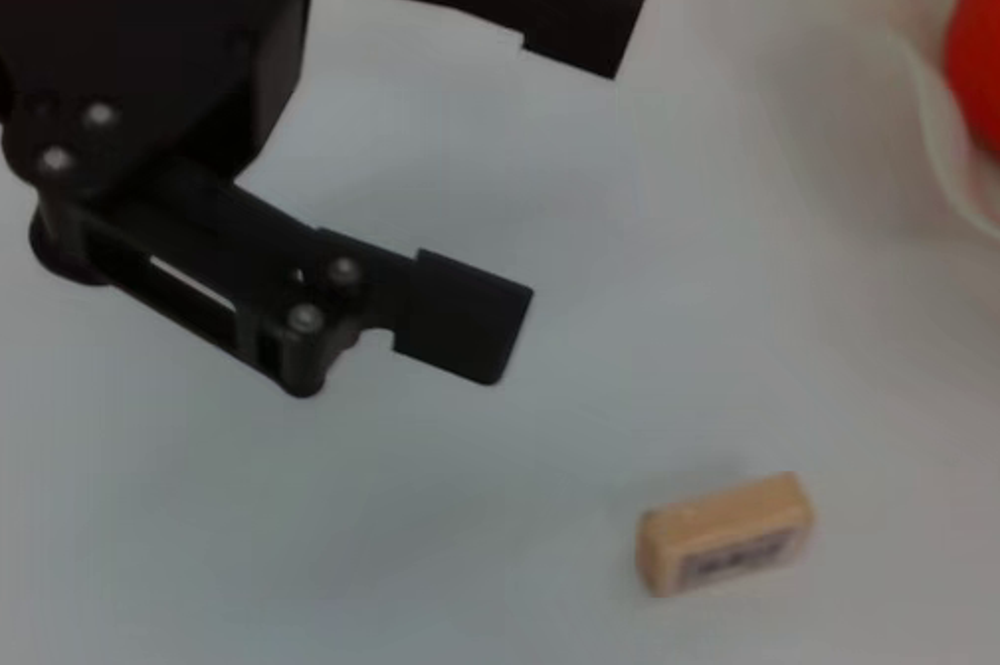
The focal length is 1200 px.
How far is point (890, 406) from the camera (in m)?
0.27
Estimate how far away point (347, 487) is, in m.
0.27
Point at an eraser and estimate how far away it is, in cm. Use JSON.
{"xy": [747, 529], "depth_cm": 23.2}
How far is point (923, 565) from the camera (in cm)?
24.9
